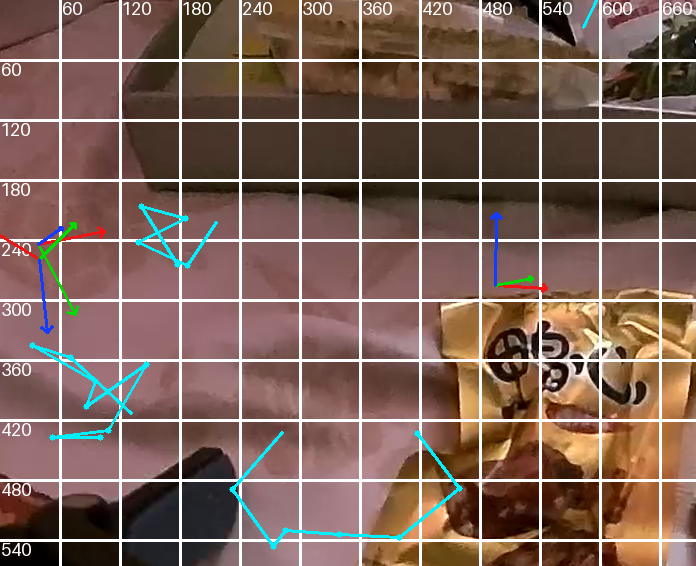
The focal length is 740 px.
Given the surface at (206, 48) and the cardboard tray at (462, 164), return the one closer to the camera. cardboard tray at (462, 164)
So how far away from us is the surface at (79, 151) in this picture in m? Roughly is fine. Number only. 0.24
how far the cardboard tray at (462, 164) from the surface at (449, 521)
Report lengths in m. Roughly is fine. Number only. 0.10
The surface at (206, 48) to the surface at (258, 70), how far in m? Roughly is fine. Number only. 0.02
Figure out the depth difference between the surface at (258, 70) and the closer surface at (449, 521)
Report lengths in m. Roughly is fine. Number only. 0.13
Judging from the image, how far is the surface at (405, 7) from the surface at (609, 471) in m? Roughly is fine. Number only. 0.12
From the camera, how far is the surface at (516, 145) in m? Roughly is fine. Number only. 0.20
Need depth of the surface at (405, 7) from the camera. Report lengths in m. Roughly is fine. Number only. 0.18
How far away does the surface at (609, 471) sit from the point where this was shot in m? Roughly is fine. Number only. 0.14
